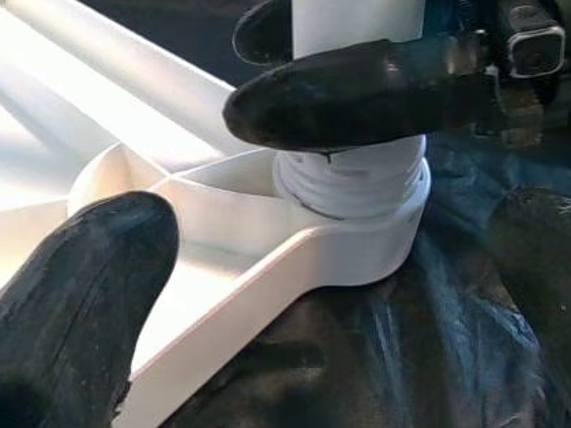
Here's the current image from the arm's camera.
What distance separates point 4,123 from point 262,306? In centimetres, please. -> About 15.0 centimetres.
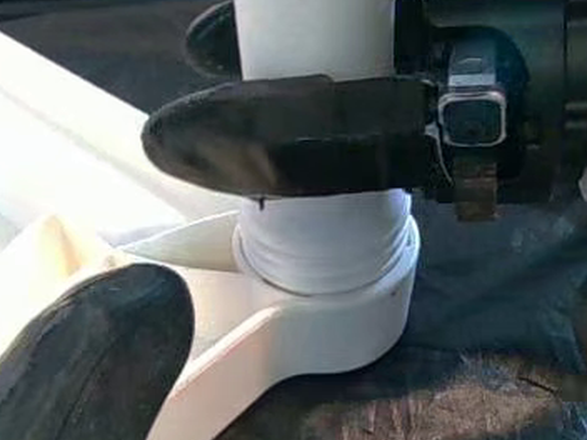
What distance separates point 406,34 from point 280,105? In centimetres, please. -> About 3.5 centimetres.
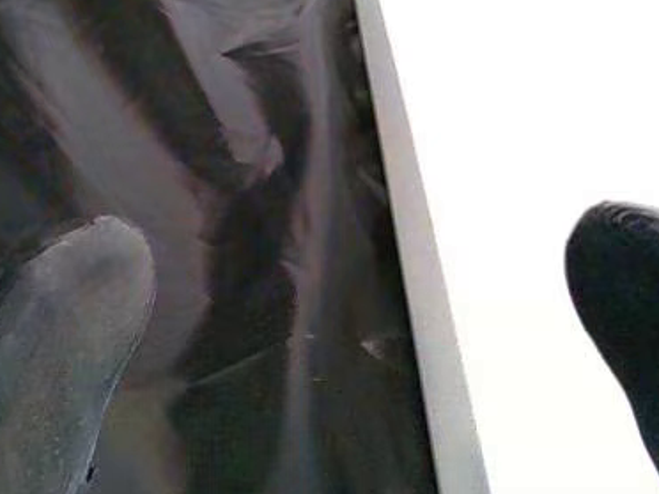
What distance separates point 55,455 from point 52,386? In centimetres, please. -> About 0.8 centimetres.
